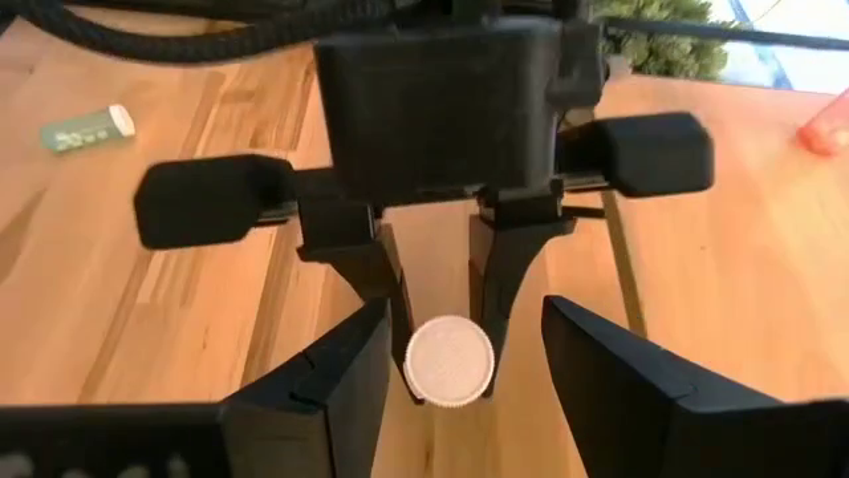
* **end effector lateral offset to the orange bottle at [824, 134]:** 20.3 cm right
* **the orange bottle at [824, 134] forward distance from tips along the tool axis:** 14.2 cm
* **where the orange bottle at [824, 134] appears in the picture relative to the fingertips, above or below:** above
